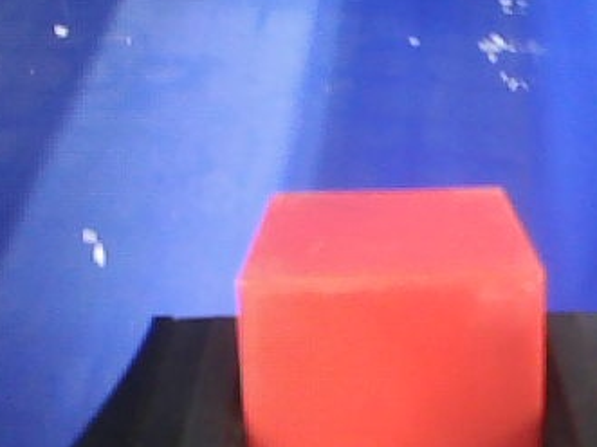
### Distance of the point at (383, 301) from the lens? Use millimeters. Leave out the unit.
98

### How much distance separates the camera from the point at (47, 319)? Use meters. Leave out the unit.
0.401

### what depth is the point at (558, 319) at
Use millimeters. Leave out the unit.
112

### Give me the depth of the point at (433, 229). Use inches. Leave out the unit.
4.4

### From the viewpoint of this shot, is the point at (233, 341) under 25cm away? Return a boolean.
true

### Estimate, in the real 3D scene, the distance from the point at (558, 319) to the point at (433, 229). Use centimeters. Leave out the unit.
1.9

